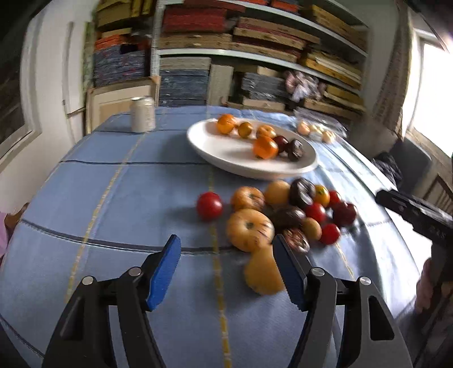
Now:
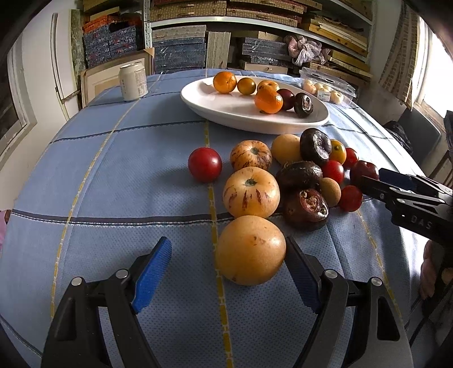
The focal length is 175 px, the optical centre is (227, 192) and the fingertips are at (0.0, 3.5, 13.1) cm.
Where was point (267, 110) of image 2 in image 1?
[263, 155]
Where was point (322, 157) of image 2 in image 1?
[306, 202]
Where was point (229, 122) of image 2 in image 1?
[229, 168]
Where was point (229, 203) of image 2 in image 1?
[230, 239]
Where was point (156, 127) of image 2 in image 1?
[165, 165]
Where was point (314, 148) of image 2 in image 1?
[299, 195]
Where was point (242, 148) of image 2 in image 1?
[241, 193]
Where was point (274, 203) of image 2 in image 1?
[265, 239]
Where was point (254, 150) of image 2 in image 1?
[250, 195]
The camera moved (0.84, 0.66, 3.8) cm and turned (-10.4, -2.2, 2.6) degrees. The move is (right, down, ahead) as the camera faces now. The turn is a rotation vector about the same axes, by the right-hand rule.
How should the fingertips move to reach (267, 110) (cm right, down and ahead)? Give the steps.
In image 1: (263, 155)
Lens distortion: too large to triangulate
Depth ≈ 24.7 cm
Right of the camera ≈ 6.3 cm
Down from the camera ≈ -12.9 cm
From the fingertips = (right, down, depth) − fingertips = (6.3, -12.9, 24.7) − (0.0, 3.5, 13.1) = (6.3, -16.4, 11.6) cm
If I closed now, would that point be between the fingertips? no
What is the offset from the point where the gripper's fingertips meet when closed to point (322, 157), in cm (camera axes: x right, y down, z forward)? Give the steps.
In image 1: (306, 202)
Lens distortion: too large to triangulate
Depth ≈ 14.8 cm
Right of the camera ≈ 9.2 cm
Down from the camera ≈ -3.4 cm
From the fingertips = (right, down, depth) − fingertips = (9.2, -3.4, 14.8) − (0.0, 3.5, 13.1) = (9.2, -6.9, 1.7) cm
If I closed now, would that point be between the fingertips? no
